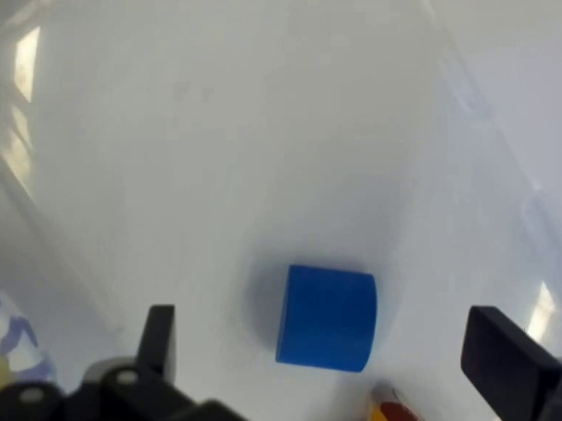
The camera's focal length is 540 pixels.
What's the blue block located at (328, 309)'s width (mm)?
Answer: roughly 30 mm
